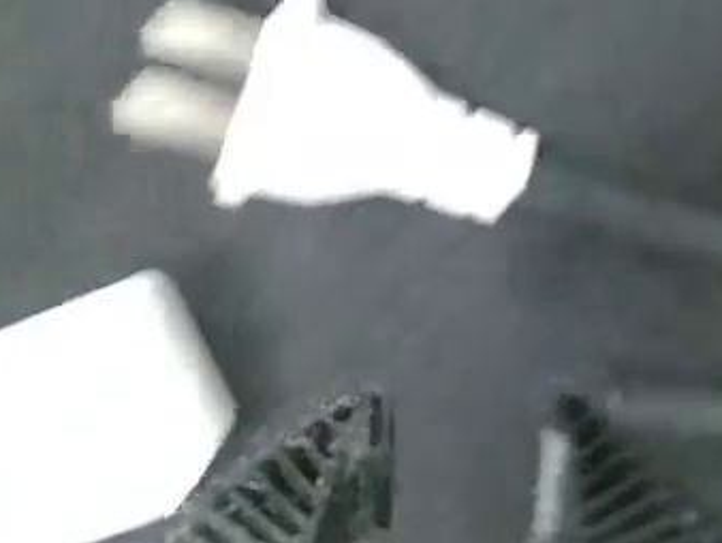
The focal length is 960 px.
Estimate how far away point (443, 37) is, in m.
0.14
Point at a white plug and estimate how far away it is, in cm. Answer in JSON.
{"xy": [332, 122], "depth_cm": 14.4}
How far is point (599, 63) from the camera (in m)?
0.14
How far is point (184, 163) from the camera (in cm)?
15.0
